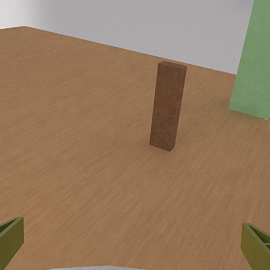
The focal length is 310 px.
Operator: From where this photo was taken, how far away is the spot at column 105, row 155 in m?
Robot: 2.23 m
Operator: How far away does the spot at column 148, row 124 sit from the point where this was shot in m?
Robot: 2.73 m
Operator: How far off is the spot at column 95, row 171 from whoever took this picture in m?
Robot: 2.05 m
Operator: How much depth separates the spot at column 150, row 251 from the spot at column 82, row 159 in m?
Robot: 0.66 m
